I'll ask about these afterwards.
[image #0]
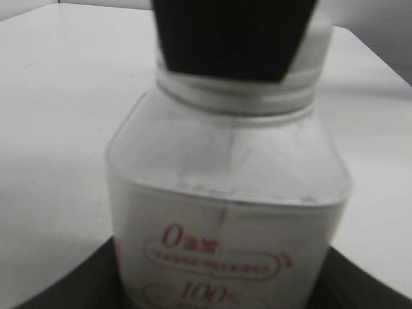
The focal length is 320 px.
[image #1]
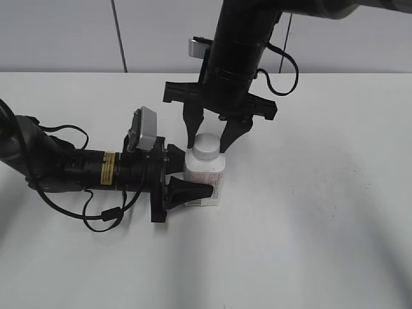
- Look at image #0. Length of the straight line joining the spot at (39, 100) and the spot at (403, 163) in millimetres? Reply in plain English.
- The distance of the spot at (39, 100) from the spot at (403, 163) is about 319 millimetres.
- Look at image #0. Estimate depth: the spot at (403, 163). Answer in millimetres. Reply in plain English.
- The spot at (403, 163) lies at roughly 250 millimetres from the camera.
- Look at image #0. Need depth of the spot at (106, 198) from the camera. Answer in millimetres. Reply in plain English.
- The estimated depth of the spot at (106, 198) from the camera is 198 millimetres.
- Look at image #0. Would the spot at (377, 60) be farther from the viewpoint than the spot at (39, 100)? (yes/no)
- yes
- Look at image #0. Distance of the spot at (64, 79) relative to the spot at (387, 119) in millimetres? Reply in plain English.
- The distance of the spot at (387, 119) from the spot at (64, 79) is about 334 millimetres.
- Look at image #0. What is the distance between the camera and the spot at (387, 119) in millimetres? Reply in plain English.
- The distance between the camera and the spot at (387, 119) comes out to 310 millimetres.
